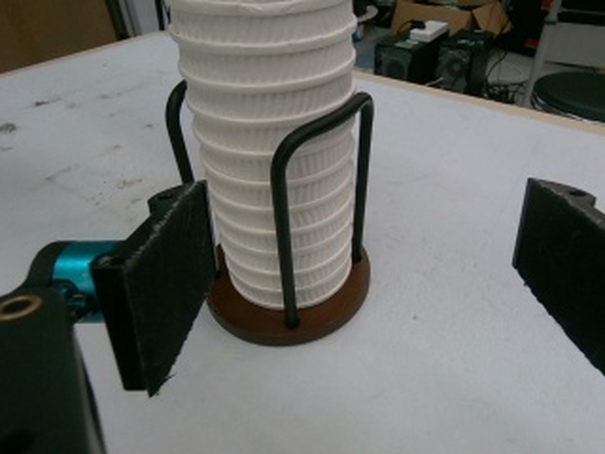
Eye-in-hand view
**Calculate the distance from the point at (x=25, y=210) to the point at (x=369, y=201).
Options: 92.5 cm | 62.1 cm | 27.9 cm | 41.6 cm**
27.9 cm

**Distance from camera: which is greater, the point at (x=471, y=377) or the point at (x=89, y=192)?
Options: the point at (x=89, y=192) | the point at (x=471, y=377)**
the point at (x=89, y=192)

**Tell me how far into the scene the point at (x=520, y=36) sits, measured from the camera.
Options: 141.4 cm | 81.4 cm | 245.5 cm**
245.5 cm

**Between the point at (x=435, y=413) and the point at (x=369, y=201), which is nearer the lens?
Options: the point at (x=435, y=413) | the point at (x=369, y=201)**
the point at (x=435, y=413)

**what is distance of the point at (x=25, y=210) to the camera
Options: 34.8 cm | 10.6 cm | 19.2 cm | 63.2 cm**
34.8 cm

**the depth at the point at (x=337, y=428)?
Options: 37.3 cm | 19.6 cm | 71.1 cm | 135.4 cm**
19.6 cm

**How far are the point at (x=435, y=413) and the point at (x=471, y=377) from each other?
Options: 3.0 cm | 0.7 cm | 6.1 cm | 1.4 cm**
3.0 cm

